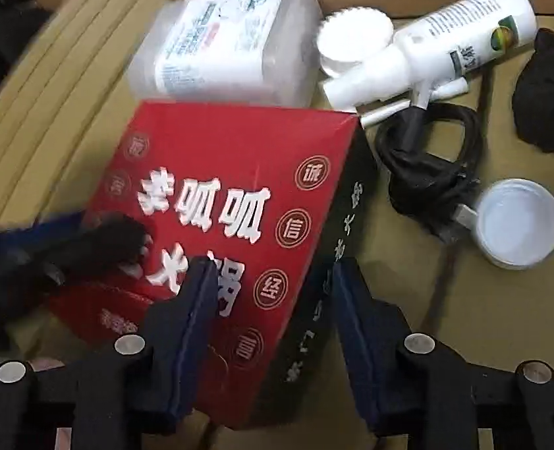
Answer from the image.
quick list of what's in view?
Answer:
Box, bottle, plastic container, coiled cable, round white lids, gripper fingers
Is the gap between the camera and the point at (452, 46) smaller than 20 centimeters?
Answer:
Yes.
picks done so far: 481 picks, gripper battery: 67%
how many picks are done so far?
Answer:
481 picks
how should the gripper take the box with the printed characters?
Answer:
Close gently on its opposite sides so the carton doesn't crush.
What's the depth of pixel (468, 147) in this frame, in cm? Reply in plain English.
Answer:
Measured from the camera, pixel (468, 147) is 13 centimeters away.
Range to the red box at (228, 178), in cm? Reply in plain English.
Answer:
Measured from the camera, the red box at (228, 178) is 14 centimeters away.
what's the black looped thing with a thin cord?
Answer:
A coiled black cable
